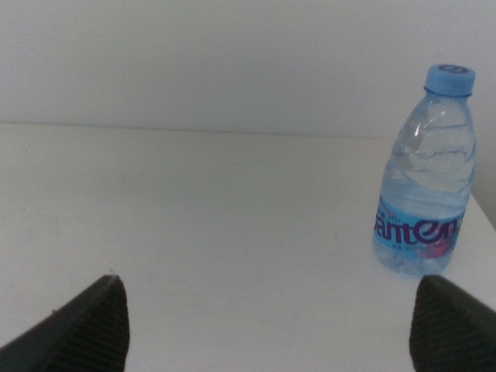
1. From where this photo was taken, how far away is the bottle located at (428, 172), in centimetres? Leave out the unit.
34.7
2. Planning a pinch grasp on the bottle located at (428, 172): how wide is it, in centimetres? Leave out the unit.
6.3
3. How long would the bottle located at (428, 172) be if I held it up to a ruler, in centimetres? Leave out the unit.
16.5
